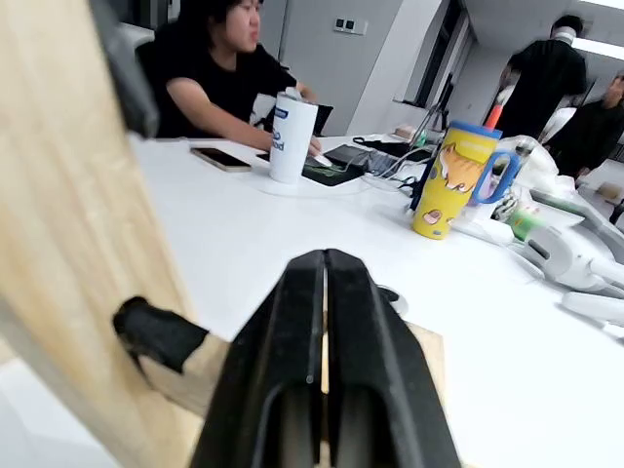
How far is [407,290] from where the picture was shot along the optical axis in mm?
364

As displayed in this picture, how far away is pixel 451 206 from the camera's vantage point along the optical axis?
1.711 feet

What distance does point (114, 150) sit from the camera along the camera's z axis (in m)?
0.088

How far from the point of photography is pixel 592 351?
1.089 feet

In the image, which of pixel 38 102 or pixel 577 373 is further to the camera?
pixel 577 373

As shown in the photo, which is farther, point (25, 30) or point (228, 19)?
point (228, 19)

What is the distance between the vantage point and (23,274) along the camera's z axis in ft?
0.218

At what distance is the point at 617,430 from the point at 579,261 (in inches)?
11.63

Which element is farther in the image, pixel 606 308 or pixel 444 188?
pixel 444 188

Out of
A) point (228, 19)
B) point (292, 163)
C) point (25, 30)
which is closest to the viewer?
point (25, 30)

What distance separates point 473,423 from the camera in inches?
8.79

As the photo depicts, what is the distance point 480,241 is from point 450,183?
0.139m

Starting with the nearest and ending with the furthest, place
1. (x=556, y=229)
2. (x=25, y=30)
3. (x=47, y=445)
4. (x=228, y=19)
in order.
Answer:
(x=25, y=30) → (x=47, y=445) → (x=556, y=229) → (x=228, y=19)

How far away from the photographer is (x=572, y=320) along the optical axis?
1.255ft

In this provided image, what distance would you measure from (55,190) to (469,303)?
15.66 inches

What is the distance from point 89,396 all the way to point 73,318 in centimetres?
2.0

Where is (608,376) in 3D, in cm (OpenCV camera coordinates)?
(30.2, 13.1, 29.9)

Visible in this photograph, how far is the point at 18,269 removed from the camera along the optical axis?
0.065 m

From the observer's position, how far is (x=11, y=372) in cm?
18.5

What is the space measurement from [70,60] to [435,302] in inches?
14.33

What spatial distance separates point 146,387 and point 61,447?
13.2cm

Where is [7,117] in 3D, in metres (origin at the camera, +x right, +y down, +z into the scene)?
(-0.067, -0.029, 0.063)

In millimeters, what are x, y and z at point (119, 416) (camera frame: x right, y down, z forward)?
(-54, 46, 81)
